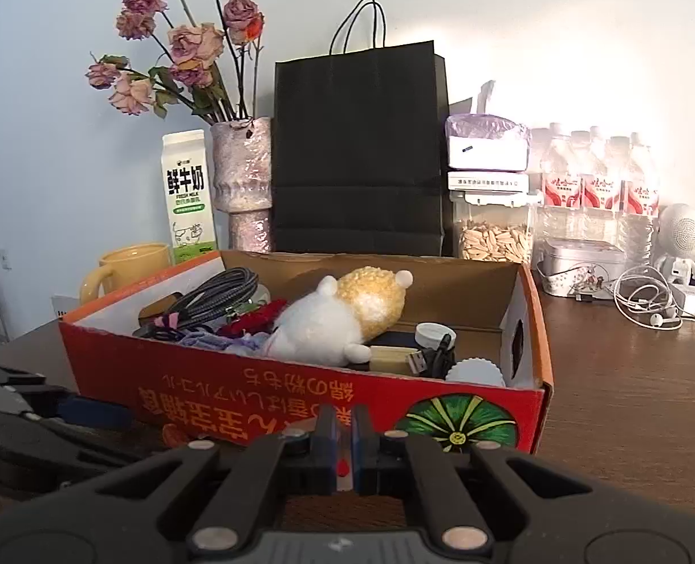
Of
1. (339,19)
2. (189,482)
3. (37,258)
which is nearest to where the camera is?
(189,482)

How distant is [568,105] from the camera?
1.754 feet

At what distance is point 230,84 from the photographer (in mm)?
652

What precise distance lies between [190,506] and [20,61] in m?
1.606

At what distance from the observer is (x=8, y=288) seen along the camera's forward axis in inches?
51.24

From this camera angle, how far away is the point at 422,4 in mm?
565

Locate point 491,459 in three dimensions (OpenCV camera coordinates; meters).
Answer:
(0.030, 0.036, 0.078)

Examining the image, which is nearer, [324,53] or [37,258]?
[324,53]

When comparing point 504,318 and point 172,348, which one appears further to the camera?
point 504,318

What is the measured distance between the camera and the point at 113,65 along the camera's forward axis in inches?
23.78

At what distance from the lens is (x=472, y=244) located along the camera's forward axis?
53.3cm

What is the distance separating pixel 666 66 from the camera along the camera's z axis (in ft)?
1.475

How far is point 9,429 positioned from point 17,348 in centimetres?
38.4

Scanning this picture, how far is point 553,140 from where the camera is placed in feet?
1.772

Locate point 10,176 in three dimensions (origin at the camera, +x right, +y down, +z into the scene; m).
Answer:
(-1.173, -0.398, 1.108)

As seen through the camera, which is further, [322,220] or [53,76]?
[53,76]

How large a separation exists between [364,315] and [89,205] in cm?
99.1

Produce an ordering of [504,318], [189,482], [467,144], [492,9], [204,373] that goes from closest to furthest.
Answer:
[189,482]
[204,373]
[504,318]
[467,144]
[492,9]

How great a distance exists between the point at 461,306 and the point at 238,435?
0.808 feet

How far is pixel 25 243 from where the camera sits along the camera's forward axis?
1.156 metres

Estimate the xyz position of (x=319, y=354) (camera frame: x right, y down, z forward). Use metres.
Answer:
(-0.016, 0.040, 0.235)
